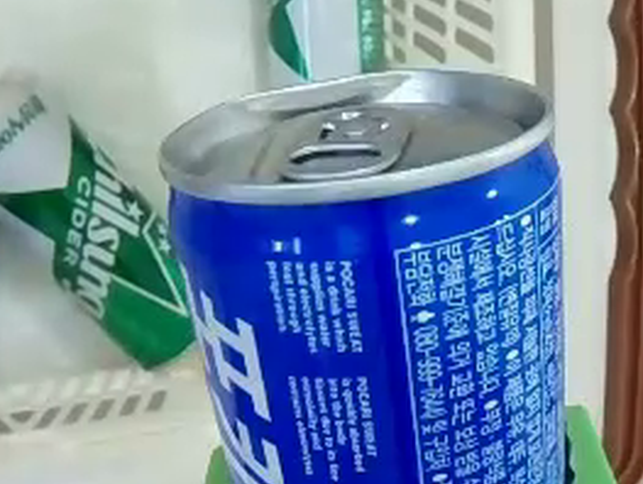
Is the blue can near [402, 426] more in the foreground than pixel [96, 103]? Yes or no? yes
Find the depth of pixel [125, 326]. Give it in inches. The depth is 14.3 inches.
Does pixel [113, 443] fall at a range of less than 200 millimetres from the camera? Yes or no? no
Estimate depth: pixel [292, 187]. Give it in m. Looks like 0.098 metres.
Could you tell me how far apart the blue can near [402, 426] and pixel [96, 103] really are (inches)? The distance is about 12.5 inches.
